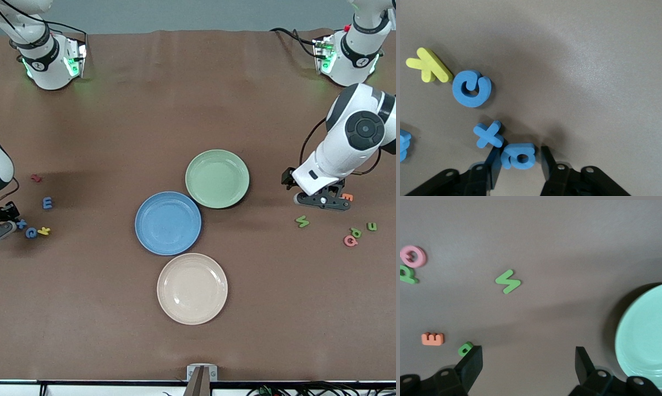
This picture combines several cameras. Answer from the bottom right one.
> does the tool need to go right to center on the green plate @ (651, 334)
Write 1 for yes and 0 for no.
1
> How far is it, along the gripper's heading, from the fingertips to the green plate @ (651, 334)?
5.6 in.
